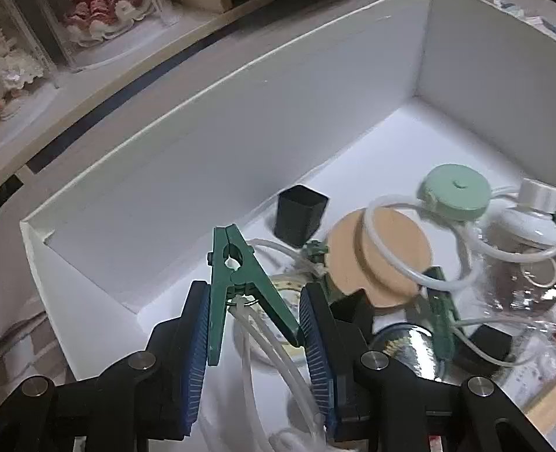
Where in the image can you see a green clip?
(231, 267)

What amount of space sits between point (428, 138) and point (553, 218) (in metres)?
0.124

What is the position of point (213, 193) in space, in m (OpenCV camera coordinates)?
(-0.035, -0.018, 0.195)

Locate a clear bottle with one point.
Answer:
(528, 250)

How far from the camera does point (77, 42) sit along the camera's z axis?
386 millimetres

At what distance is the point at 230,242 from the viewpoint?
12.7cm

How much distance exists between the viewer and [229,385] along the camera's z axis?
19.1cm

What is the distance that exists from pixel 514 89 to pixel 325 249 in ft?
0.618

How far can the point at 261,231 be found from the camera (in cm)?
23.8

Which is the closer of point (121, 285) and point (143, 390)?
point (143, 390)

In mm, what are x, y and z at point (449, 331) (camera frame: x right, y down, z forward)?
(92, 57, 171)

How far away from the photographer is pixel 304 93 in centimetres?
19.4

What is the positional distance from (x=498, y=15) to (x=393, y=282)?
197 mm

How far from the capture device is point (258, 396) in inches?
7.34

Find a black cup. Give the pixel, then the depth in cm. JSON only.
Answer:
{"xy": [301, 215], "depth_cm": 21.9}

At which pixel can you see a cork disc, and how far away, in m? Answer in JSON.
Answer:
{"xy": [379, 261], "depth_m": 0.201}

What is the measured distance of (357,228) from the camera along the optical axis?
0.217 m

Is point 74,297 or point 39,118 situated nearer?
point 74,297

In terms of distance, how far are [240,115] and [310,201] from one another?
0.243 feet

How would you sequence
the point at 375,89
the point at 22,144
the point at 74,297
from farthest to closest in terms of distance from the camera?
1. the point at 22,144
2. the point at 375,89
3. the point at 74,297

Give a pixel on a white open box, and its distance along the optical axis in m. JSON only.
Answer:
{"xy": [254, 127], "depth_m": 0.184}

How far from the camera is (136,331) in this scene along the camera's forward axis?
0.193 metres
